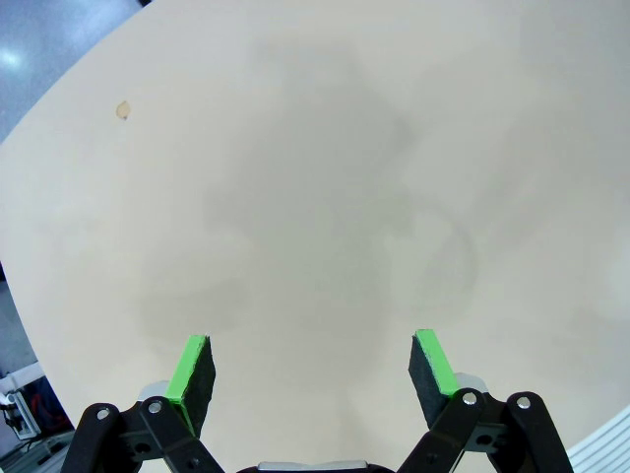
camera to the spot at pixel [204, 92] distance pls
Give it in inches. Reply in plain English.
From where the picture was taken, the spot at pixel [204, 92] is about 10.8 inches away.
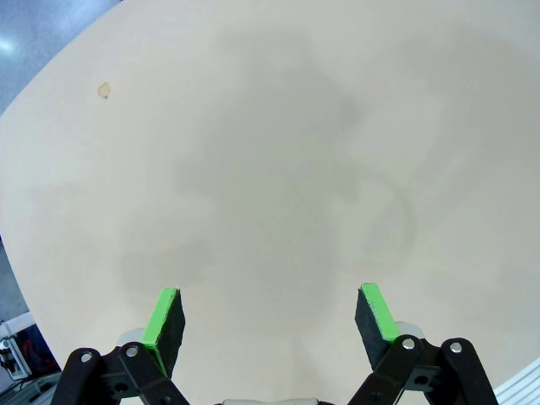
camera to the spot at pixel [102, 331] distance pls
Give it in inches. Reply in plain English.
From where the picture was taken, the spot at pixel [102, 331] is about 11.9 inches away.
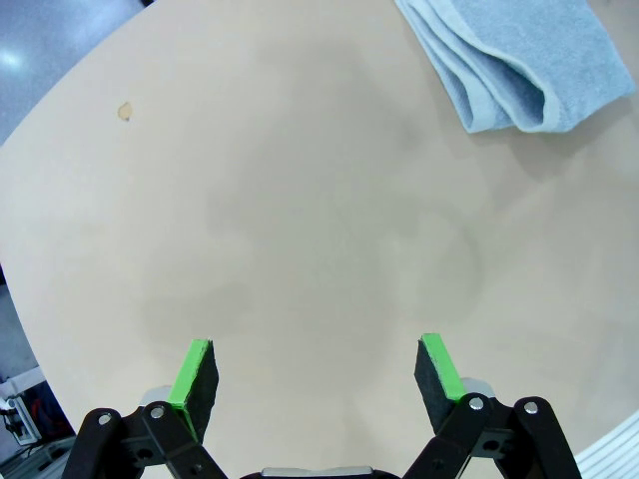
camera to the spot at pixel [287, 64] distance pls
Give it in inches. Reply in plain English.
From where the picture was taken, the spot at pixel [287, 64] is about 10.4 inches away.
